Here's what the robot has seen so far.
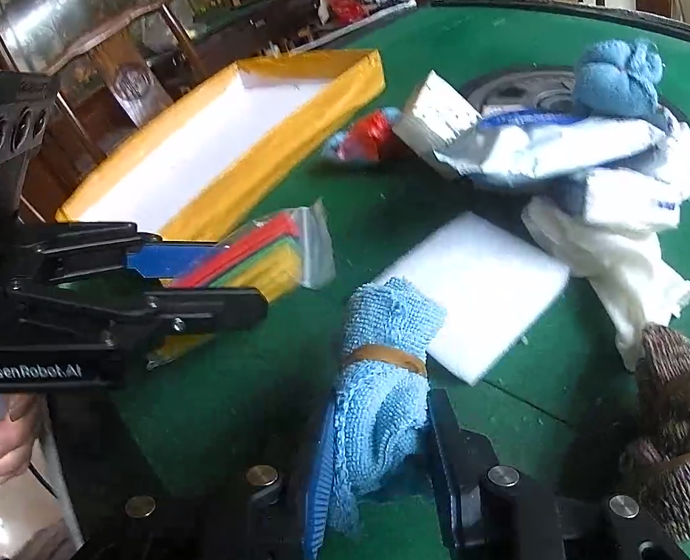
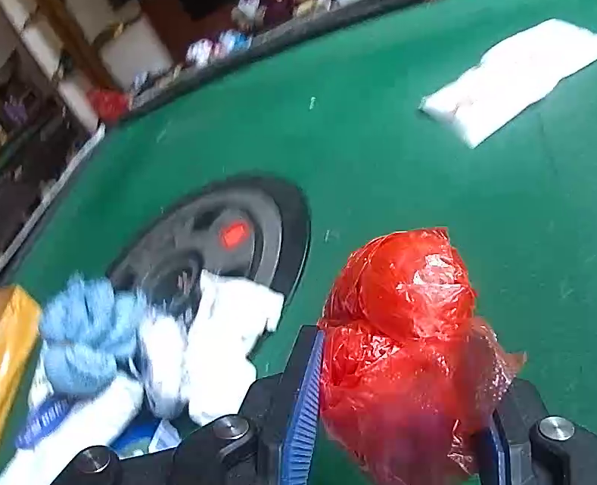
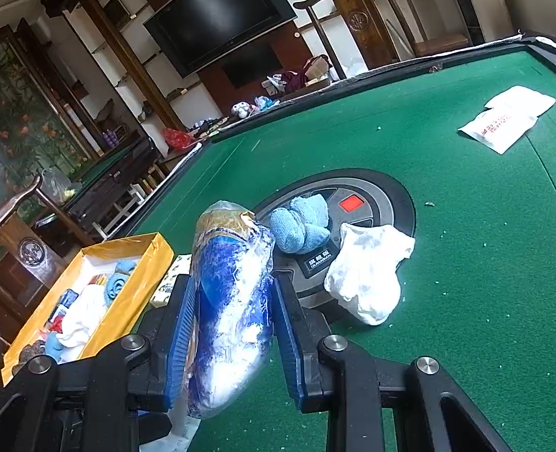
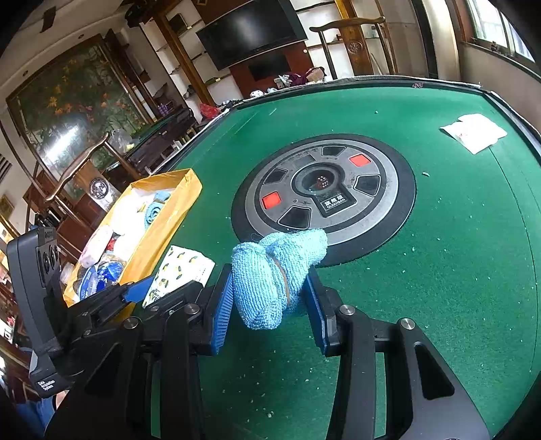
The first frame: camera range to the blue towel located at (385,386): 117 mm
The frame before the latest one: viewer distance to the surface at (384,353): 183 mm
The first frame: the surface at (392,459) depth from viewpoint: 103 mm
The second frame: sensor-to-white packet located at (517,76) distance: 283 mm
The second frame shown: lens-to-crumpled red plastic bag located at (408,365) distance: 92 mm
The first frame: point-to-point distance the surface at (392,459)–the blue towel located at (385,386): 23 mm
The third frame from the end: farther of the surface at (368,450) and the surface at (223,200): the surface at (223,200)
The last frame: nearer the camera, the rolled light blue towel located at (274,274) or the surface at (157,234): the rolled light blue towel located at (274,274)
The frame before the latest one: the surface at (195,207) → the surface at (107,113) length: 3397 mm
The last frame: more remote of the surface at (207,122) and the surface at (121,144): the surface at (207,122)
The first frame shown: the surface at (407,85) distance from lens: 413 mm
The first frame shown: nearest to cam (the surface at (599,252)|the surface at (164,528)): the surface at (164,528)
